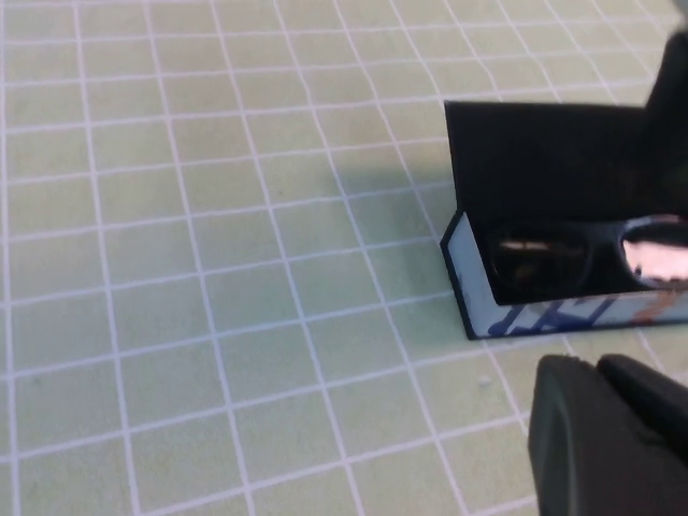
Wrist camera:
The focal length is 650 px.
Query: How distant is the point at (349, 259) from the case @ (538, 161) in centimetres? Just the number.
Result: 11.7
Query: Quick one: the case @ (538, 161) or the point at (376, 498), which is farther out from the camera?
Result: case @ (538, 161)
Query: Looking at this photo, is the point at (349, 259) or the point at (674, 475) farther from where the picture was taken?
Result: point at (349, 259)
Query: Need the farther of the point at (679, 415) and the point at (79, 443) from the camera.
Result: point at (79, 443)
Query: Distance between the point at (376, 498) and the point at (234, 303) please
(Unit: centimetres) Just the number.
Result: 12.4
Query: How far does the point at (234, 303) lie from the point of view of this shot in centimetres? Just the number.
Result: 35.0
